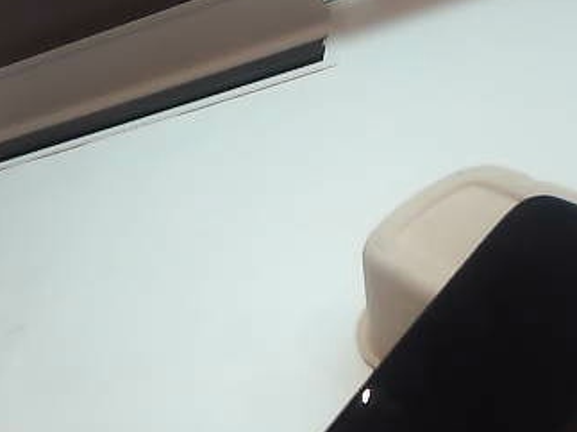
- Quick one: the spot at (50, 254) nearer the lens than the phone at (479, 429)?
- Nope
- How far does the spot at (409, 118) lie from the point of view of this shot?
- 53.6 centimetres
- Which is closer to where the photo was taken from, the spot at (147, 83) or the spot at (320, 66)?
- The spot at (320, 66)
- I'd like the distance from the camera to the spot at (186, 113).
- 69.4 centimetres
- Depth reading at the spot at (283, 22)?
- 75.1 centimetres
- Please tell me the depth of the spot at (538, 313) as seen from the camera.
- 25.4 centimetres
